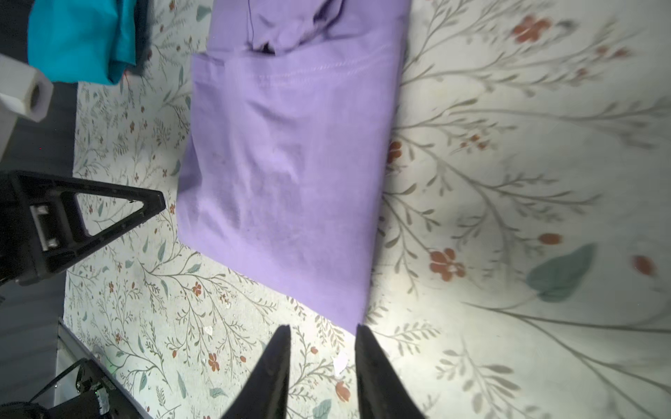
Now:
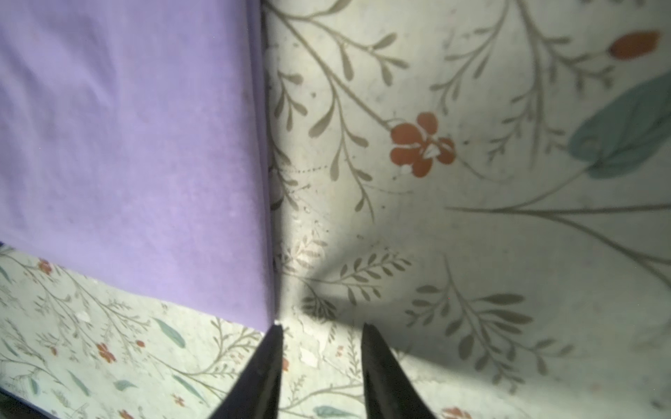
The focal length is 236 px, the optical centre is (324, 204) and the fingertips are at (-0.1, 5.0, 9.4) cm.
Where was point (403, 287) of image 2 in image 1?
[435, 348]
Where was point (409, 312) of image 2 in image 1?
[438, 367]
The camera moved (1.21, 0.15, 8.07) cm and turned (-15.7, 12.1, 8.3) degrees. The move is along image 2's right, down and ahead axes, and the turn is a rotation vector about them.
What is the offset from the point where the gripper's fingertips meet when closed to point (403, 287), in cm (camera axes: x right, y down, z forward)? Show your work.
Same point in image 1: (435, 348)
Lens distortion: small, but non-square pixels can throw off triangulation
Depth ≈ 8.8 cm
Right of the camera ≈ 3.0 cm
Down from the camera ≈ 2.9 cm
Offset = (right, down, depth) − fingertips = (3.0, 2.9, 8.8) − (-0.1, 5.0, 9.4) = (3.1, -2.1, -0.6) cm
Is that point where the fingertips would close? no
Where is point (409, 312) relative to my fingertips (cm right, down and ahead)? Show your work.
Same point in image 1: (438, 367)
Lens distortion: small, but non-square pixels can throw off triangulation
Depth ≈ 9.0 cm
Right of the camera ≈ 3.2 cm
Down from the camera ≈ 3.9 cm
Offset = (right, down, depth) − fingertips = (3.2, 3.9, 9.0) − (-0.1, 5.0, 9.4) = (3.3, -1.1, -0.4) cm
Is that point where the fingertips would close? maybe
